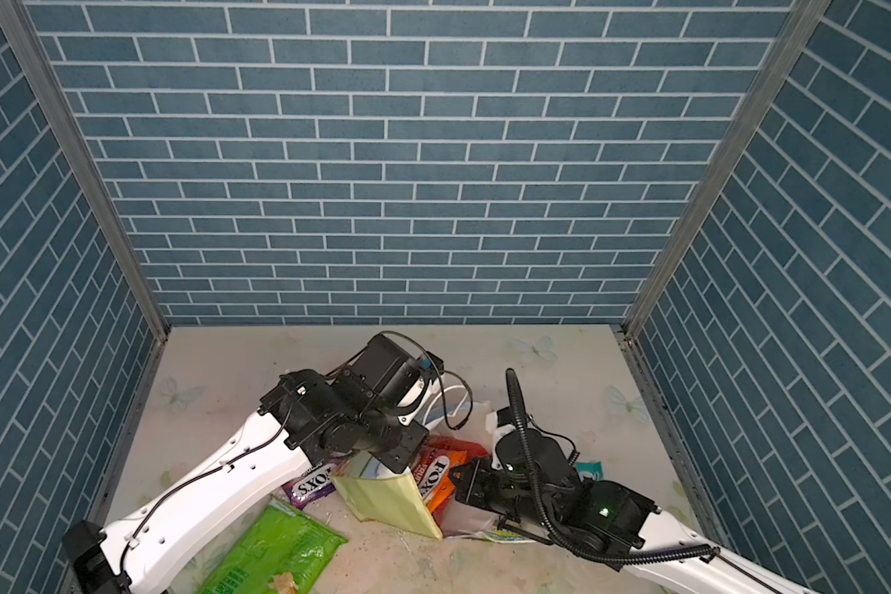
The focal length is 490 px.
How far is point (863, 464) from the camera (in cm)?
67.7
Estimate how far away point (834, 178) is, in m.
0.721
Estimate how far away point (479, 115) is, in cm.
87.7
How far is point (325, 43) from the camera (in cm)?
78.9
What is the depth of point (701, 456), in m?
1.030
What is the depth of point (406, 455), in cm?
60.3
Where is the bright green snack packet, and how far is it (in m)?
(259, 583), 0.804 m
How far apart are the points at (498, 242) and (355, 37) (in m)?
0.487
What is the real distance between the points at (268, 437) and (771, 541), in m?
0.895
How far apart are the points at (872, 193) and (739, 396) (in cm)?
37.3
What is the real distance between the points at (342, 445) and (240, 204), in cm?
71.3
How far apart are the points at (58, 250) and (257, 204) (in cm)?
37.0
